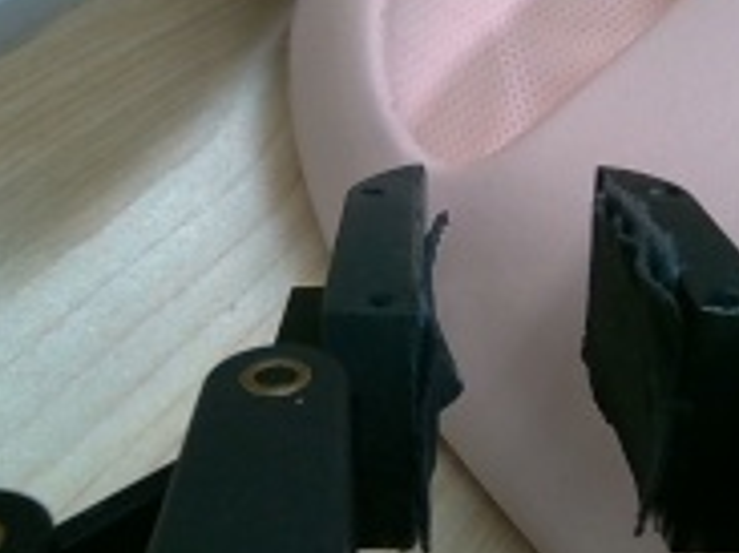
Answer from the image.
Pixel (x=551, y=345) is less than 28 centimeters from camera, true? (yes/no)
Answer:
yes
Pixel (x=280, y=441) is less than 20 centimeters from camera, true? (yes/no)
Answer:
yes
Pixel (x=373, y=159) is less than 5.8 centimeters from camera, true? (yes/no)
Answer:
no
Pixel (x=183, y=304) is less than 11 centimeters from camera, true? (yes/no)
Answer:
no
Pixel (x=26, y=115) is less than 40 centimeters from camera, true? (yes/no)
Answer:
yes
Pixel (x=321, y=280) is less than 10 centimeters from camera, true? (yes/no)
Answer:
no
